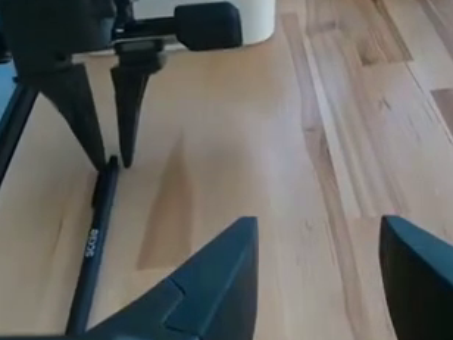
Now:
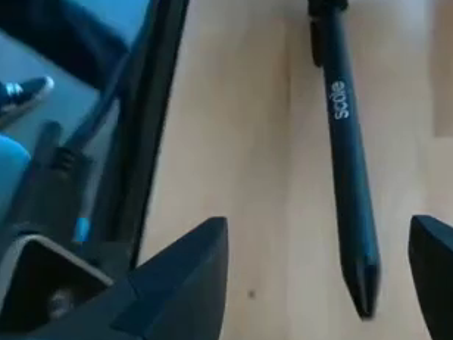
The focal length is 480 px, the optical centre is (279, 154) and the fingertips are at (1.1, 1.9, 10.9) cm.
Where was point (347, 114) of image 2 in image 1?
[93, 253]
